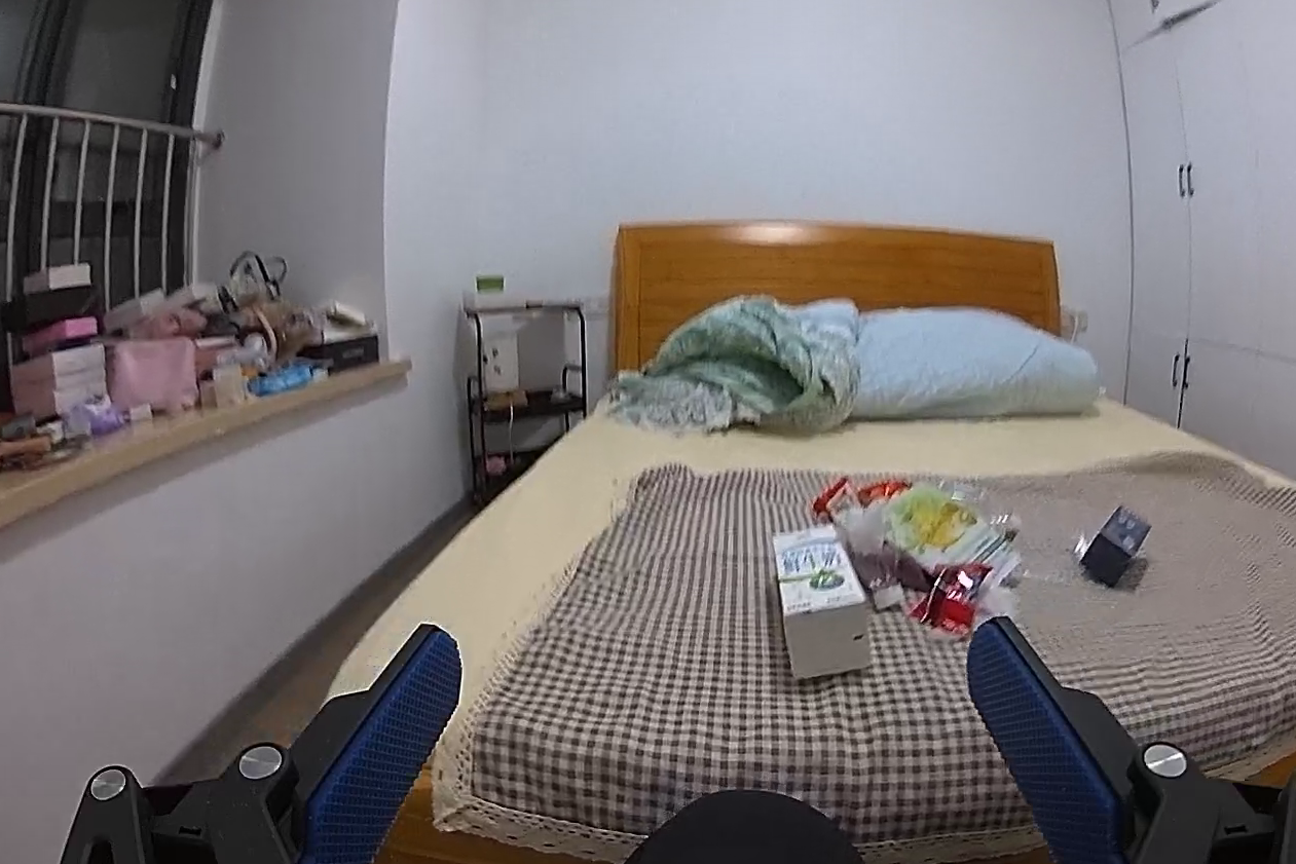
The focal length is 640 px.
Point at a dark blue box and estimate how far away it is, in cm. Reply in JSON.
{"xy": [1115, 549], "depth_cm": 67.4}
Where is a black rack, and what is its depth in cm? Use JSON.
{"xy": [524, 389], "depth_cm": 215.6}
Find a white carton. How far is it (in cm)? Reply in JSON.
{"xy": [819, 600], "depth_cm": 51.9}
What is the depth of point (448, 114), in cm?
184.7
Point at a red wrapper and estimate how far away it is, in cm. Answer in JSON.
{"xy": [956, 607], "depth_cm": 58.6}
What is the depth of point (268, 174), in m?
1.489
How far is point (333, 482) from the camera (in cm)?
138.4
